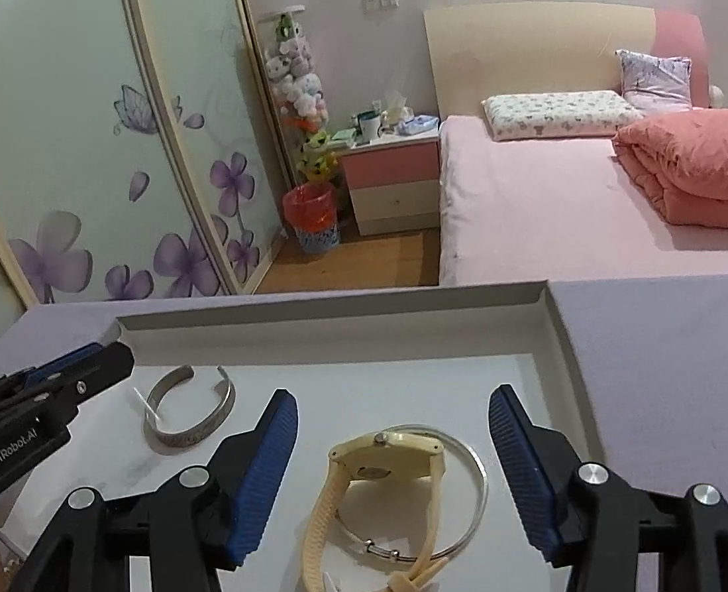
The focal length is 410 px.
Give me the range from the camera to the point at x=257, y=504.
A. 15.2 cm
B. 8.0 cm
B
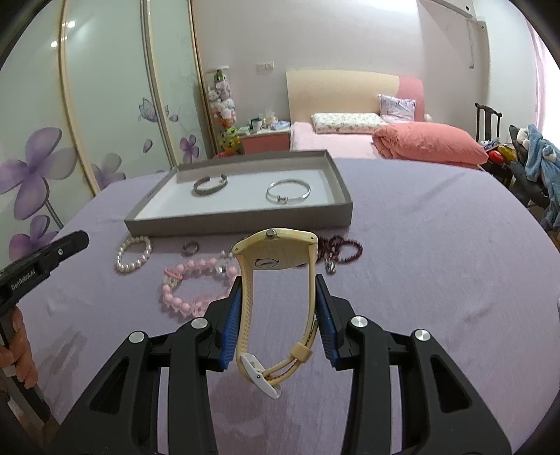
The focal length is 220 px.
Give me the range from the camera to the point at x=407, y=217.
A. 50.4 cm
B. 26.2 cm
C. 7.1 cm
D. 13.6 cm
B
